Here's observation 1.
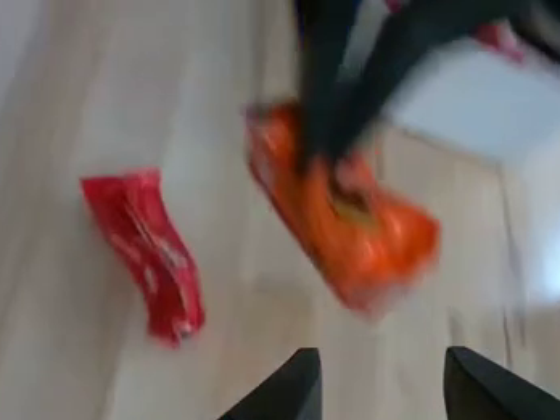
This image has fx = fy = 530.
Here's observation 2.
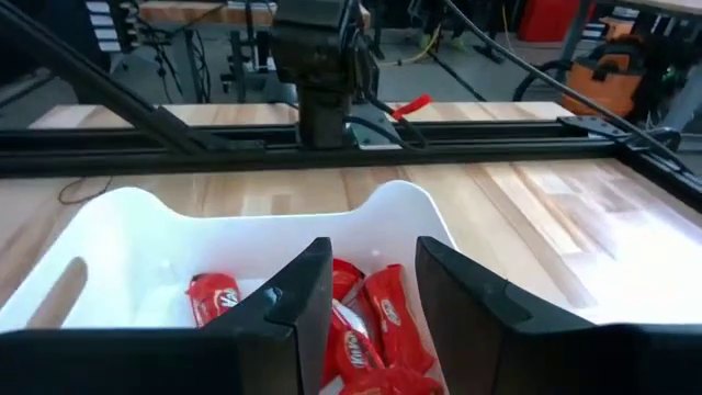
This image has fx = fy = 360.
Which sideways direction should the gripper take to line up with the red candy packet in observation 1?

left

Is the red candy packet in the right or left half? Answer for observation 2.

left

